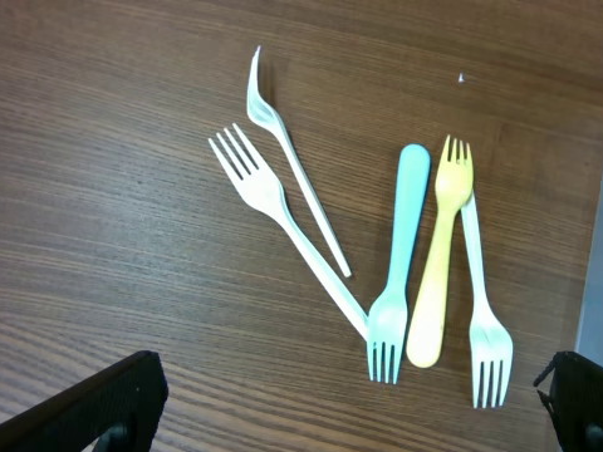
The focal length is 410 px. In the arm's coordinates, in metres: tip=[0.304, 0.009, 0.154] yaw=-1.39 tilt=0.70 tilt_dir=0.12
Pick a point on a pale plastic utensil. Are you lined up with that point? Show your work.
Pale plastic utensil: pixel (388, 309)
Spot straight below the gripper: (342, 342)
Offset right in the picture ≈ 0.029 m
Offset up in the picture ≈ 0.021 m
Picture right, in the arm's axes = (cos(yaw), sin(yaw)) = (cos(-1.39), sin(-1.39)) = (0.180, -0.984)
Picture up, in the arm's axes = (-sin(yaw), cos(yaw)) = (0.984, 0.180)
Move = offset right × picture right + offset up × picture up = 0.029 × (0.180, -0.984) + 0.021 × (0.984, 0.180) = (0.026, -0.025) m
Target = tip + move = (0.304, 0.009) + (0.026, -0.025) = (0.330, -0.016) m
Length of the move = √(0.026² + (-0.025)²) = 0.036 m
Lined up (within 0.02 m)? 0.036 ≥ 0.02, so no
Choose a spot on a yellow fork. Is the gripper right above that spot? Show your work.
Yellow fork: pixel (455, 170)
Spot straight below the gripper: (342, 342)
Offset right in the picture ≈ 0.075 m
Offset up in the picture ≈ 0.116 m
Picture right, in the arm's axes = (cos(yaw), sin(yaw)) = (cos(-1.39), sin(-1.39)) = (0.180, -0.984)
Picture up, in the arm's axes = (-sin(yaw), cos(yaw)) = (0.984, 0.180)
Move = offset right × picture right + offset up × picture up = 0.075 × (0.180, -0.984) + 0.116 × (0.984, 0.180) = (0.128, -0.053) m
Target = tip + move = (0.304, 0.009) + (0.128, -0.053) = (0.432, -0.044) m
Length of the move = √(0.128² + (-0.053)²) = 0.139 m
Lined up (within 0.02 m)? 0.139 ≥ 0.02, so no
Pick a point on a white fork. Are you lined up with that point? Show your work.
White fork: pixel (491, 340)
Spot straight below the gripper: (342, 342)
Offset right in the picture ≈ 0.096 m
Offset up in the picture ≈ 0.003 m
Picture right, in the arm's axes = (cos(yaw), sin(yaw)) = (cos(-1.39), sin(-1.39)) = (0.180, -0.984)
Picture up, in the arm's axes = (-sin(yaw), cos(yaw)) = (0.984, 0.180)
Move = offset right × picture right + offset up × picture up = 0.096 × (0.180, -0.984) + 0.003 × (0.984, 0.180) = (0.020, -0.094) m
Target = tip + move = (0.304, 0.009) + (0.020, -0.094) = (0.324, -0.085) m
Length of the move = √(0.020² + (-0.094)²) = 0.096 m
Lined up (within 0.02 m)? 0.096 ≥ 0.02, so no
